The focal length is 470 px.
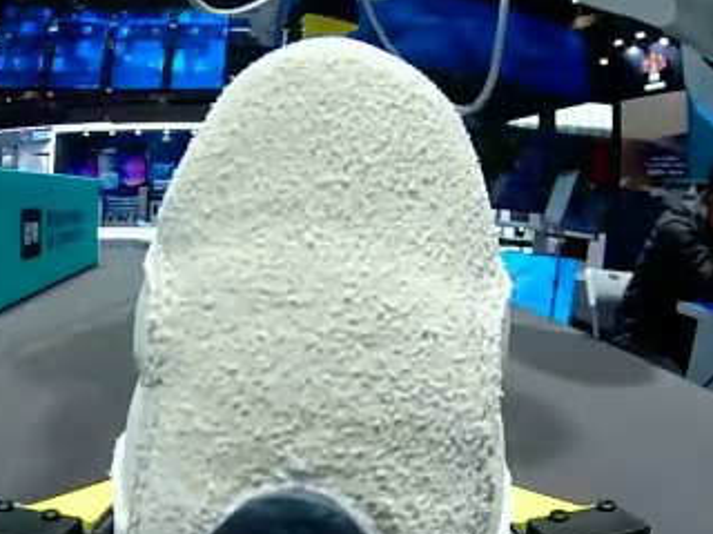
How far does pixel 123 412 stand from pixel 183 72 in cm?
554.7

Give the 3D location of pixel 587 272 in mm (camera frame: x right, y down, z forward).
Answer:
(923, 4, 1732)

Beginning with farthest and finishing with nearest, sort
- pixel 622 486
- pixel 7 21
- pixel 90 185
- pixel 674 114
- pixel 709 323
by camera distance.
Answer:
pixel 7 21, pixel 674 114, pixel 709 323, pixel 90 185, pixel 622 486

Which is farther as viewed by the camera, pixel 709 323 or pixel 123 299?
pixel 709 323

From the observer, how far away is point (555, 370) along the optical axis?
1.120ft

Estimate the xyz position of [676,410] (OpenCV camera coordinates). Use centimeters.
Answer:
(22.7, 9.3, 26.5)

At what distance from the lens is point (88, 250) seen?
62.6 centimetres

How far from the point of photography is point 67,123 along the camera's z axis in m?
4.527

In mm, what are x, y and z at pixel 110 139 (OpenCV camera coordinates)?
(-2822, -1561, 4834)

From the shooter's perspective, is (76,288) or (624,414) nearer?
(624,414)

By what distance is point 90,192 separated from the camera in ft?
2.047

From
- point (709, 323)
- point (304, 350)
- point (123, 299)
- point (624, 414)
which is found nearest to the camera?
point (304, 350)

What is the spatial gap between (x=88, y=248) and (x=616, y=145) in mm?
4937

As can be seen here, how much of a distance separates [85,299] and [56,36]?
18.903 feet

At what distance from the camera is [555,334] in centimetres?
46.3

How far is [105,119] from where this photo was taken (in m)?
4.672

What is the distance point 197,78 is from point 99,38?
4.434 feet

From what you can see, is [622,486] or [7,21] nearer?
[622,486]

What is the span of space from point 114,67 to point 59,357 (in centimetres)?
557.8

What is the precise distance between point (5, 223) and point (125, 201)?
17.278 ft

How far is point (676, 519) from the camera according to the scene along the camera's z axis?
0.142 m

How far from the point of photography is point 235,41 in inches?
197.38

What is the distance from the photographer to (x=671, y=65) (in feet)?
11.688
